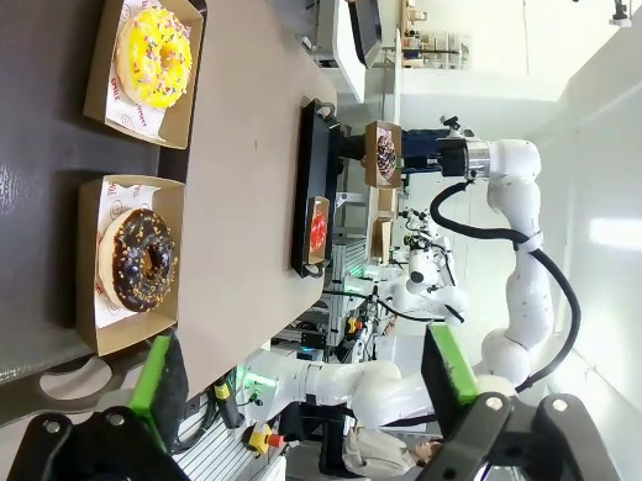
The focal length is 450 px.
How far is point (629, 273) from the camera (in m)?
2.62
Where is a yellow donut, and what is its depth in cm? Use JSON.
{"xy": [153, 61], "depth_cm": 36.0}
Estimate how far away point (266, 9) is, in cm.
72.5
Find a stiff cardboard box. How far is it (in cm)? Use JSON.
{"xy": [375, 179], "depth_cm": 95.3}
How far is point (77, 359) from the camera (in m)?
0.33
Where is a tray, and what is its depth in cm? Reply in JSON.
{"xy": [16, 147], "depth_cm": 26.7}
